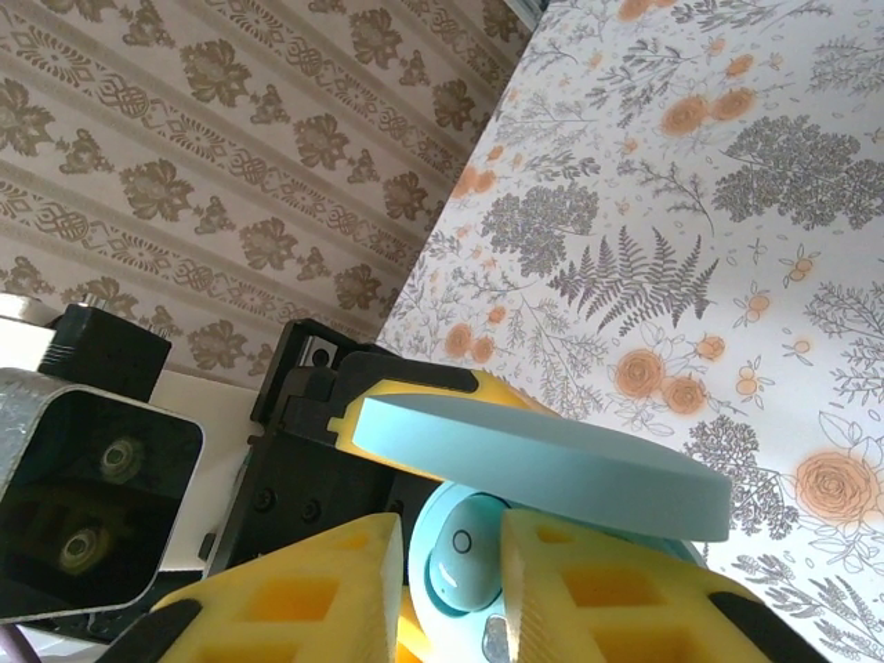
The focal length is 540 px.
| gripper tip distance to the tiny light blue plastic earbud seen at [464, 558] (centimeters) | 0.7 |
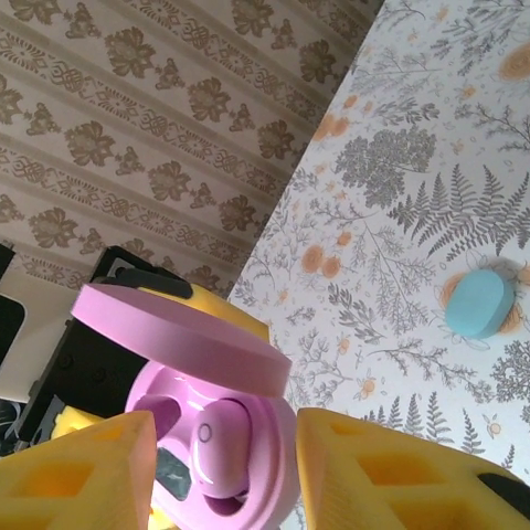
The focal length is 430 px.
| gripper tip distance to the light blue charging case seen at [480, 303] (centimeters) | 33.5 |
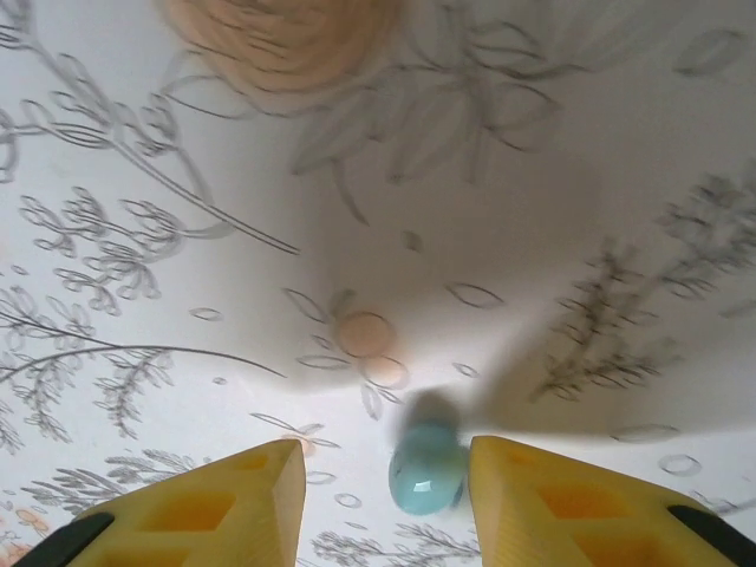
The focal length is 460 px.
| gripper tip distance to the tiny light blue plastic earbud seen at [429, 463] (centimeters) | 0.9 |
